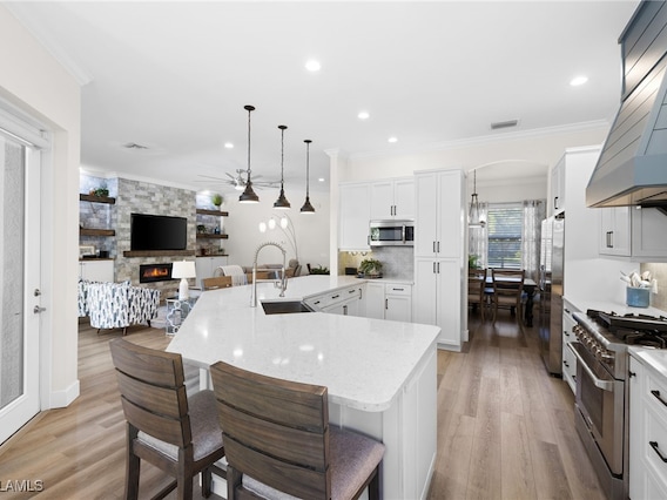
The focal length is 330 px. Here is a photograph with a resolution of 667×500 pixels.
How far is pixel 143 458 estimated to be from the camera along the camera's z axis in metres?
1.42

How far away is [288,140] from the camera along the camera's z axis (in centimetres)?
484

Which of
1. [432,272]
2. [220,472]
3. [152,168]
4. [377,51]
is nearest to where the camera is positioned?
[220,472]

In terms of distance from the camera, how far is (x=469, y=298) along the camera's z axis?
18.6ft

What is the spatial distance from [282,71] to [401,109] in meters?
1.44

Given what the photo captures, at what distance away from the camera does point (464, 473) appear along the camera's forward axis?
6.57 ft

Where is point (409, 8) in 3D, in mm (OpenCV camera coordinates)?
(497, -1575, 2131)

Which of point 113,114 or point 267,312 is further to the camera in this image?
point 113,114

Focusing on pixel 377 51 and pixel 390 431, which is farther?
pixel 377 51

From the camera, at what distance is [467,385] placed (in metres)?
3.25

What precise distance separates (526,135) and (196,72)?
13.1 feet

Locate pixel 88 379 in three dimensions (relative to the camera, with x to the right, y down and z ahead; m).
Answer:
(-2.53, 1.34, 3.43)

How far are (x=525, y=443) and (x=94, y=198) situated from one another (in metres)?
8.20

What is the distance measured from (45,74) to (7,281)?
1579 millimetres

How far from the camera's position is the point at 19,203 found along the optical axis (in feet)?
8.61

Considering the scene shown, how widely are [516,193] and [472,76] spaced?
17.4 ft

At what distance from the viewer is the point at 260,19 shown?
2.26 meters

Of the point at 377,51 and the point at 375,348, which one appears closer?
the point at 375,348

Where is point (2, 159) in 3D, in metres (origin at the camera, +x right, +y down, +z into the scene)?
(-2.40, -0.66, 2.42)

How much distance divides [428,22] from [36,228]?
3.44m

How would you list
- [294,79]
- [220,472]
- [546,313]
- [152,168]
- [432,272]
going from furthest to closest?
1. [152,168]
2. [432,272]
3. [546,313]
4. [294,79]
5. [220,472]

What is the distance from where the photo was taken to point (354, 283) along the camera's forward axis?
14.8 ft

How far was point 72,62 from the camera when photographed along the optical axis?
2753 millimetres
